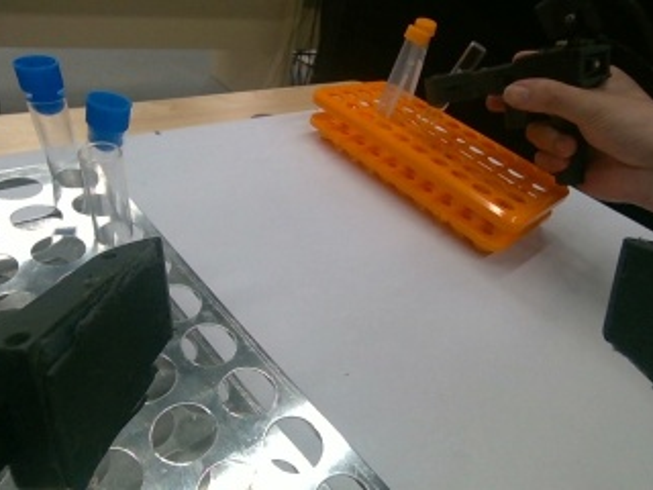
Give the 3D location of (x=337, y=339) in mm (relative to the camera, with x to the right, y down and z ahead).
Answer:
(7, 57, 268)

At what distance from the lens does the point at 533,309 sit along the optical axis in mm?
335

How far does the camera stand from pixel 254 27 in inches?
65.68

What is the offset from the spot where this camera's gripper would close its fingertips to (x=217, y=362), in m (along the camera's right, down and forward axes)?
(-0.052, 0.034, 0.042)

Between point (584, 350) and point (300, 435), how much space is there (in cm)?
26.0

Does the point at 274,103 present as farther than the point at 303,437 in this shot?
Yes

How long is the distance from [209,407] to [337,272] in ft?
0.60

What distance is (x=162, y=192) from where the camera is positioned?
0.34 m

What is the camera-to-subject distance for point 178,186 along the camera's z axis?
13.77 inches

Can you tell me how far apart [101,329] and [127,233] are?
0.14 m

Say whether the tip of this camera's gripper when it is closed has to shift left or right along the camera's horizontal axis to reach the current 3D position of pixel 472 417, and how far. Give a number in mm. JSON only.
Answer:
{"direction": "right", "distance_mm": 69}

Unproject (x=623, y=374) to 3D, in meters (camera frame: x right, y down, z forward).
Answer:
(0.208, 0.091, 0.302)

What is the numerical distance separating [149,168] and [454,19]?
110.9cm

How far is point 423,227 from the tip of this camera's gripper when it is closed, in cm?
28.6

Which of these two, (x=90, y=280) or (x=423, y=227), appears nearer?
(x=90, y=280)

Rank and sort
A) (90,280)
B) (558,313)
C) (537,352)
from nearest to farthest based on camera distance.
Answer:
(90,280), (537,352), (558,313)

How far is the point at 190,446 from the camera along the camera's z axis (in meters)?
0.13

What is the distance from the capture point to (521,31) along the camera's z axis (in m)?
1.05

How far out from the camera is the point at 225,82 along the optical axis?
2102mm

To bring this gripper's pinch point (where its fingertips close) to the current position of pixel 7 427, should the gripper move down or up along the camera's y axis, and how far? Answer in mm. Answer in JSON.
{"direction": "down", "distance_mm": 17}

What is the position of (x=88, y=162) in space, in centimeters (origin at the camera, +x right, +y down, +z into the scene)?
(-9.5, -3.3, 17.9)

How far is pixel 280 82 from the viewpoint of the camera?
1867 mm

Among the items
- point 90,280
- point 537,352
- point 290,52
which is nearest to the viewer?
point 90,280

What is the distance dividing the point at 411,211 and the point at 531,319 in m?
0.14

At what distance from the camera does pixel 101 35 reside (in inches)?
54.45

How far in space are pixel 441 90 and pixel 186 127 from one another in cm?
23.9

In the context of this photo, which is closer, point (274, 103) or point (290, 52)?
point (274, 103)
